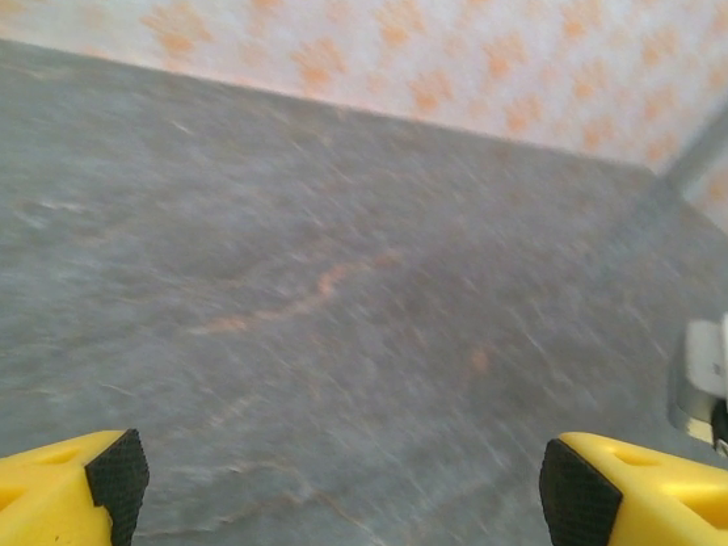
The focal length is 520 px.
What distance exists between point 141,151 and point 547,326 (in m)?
0.34

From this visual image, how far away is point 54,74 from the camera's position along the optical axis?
1.320 feet

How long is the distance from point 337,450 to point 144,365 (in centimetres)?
10.5

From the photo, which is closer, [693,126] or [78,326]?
[78,326]

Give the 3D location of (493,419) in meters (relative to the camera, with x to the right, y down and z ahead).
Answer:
(0.078, 0.088, 0.315)

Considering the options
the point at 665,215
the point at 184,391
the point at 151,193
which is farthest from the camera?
the point at 665,215

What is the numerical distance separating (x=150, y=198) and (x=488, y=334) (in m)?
0.25

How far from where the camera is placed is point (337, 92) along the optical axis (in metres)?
0.56

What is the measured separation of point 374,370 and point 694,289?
42.7 centimetres

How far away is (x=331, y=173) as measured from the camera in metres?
0.45

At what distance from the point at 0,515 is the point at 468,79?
0.63 m

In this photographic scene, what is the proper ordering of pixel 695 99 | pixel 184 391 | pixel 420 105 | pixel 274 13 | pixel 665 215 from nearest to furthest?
1. pixel 184 391
2. pixel 274 13
3. pixel 420 105
4. pixel 665 215
5. pixel 695 99

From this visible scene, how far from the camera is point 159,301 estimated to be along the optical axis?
0.921 feet

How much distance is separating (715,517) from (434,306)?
0.30 m

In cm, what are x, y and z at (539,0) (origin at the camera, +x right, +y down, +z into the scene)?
(19.2, -29.7, 56.5)

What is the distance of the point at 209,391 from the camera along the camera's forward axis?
25.3 cm

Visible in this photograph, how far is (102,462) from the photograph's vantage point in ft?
0.25

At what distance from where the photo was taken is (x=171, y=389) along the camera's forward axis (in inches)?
9.68

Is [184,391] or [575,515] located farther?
[184,391]

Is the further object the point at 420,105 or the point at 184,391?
the point at 420,105

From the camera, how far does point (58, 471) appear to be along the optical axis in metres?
0.07

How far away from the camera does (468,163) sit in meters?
0.58

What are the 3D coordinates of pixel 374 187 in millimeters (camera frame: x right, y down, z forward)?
(9, -77, 462)
